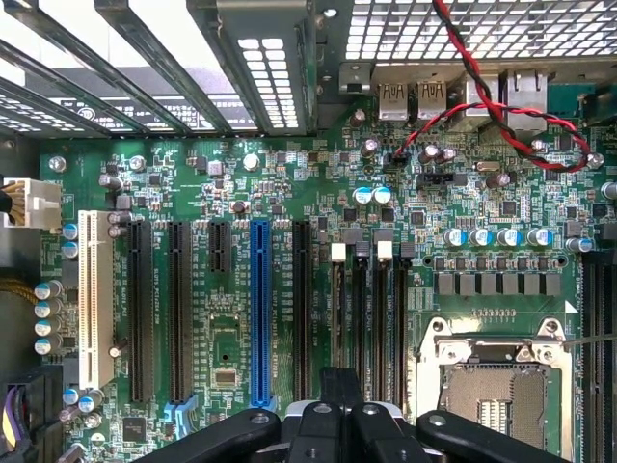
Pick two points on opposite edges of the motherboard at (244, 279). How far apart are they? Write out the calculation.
Actual size ≈ 27.5 cm
Edges: (45, 280), (584, 279)
Size in the image = √((584 − 45)² + (280 − 279)²) = 539 px
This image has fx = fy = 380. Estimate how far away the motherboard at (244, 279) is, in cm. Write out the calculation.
Distance from the camera = focal length × actual size / size in the image = 380 × 27.5 / 539 = 19.4 cm
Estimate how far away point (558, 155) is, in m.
0.189
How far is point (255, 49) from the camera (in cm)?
10.2
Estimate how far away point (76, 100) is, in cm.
14.7
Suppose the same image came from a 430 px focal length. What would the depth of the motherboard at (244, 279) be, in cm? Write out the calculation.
Distance from the camera = focal length × actual size / size in the image = 430 × 27.5 / 539 = 21.9 cm
